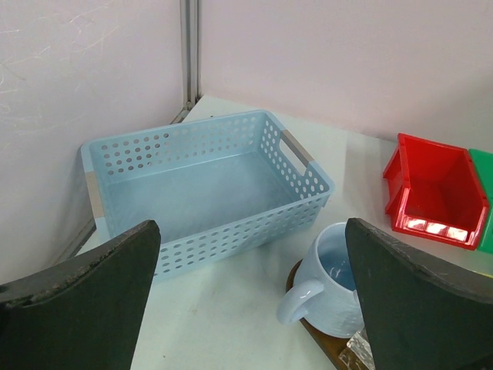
1. What's the camera depth reading for the light blue perforated plastic basket at pixel (201, 176)?
[A] 55 cm
[B] 151 cm
[C] 91 cm
[D] 251 cm
A
2. Edge to edge, how wide is the light blue perforated plastic basket at pixel (201, 176)?
[A] 46 cm
[B] 30 cm
B
3. What's the 3D distance the light blue perforated plastic basket at pixel (201, 176) to the light blue ceramic mug at pixel (321, 300)?
[A] 61 cm
[B] 30 cm
B
4. What distance is the light blue ceramic mug at pixel (321, 300) from the camera at?
[A] 7 cm
[B] 33 cm
[C] 3 cm
[D] 15 cm
B
